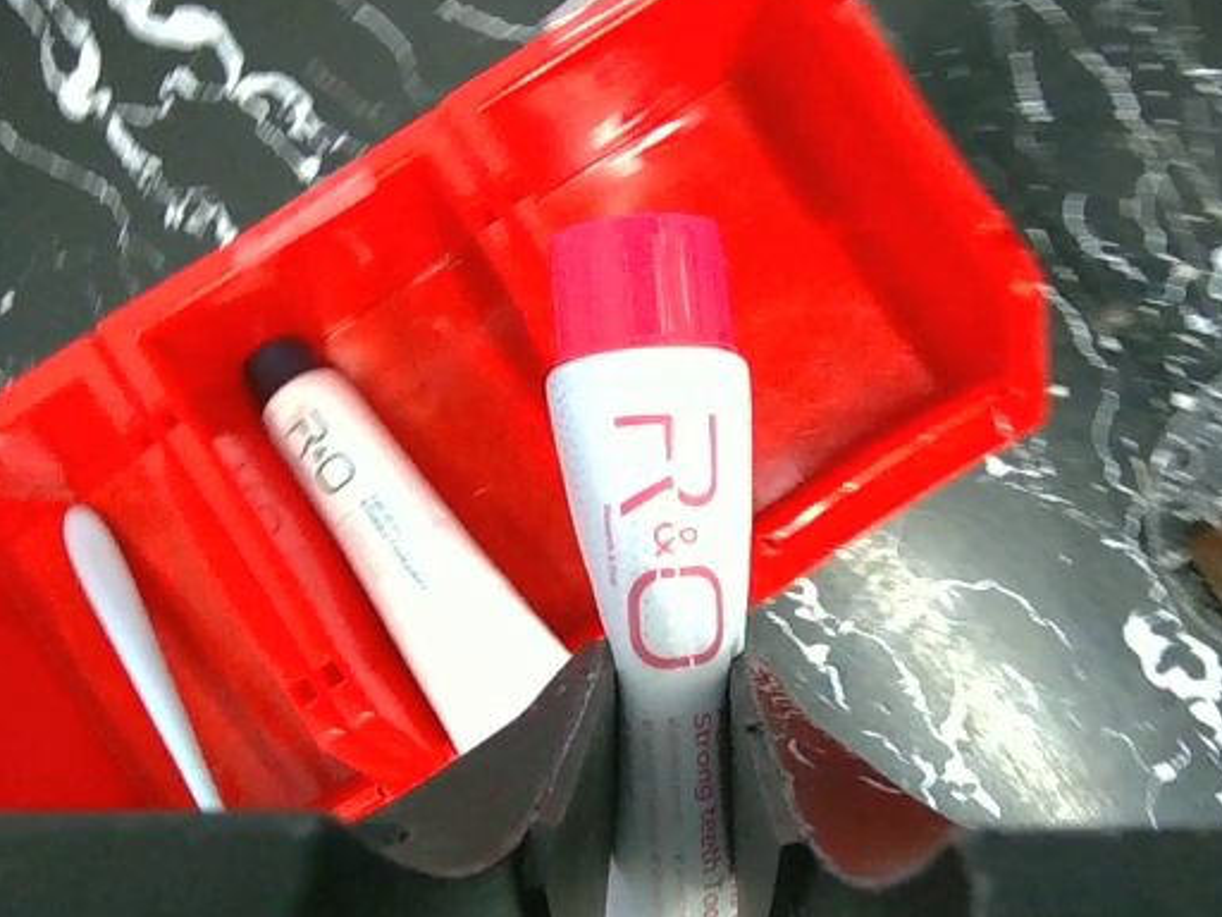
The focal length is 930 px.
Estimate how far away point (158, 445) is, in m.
0.270
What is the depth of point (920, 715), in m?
0.352
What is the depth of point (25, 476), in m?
0.300
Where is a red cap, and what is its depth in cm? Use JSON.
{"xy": [640, 278], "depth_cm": 12.8}
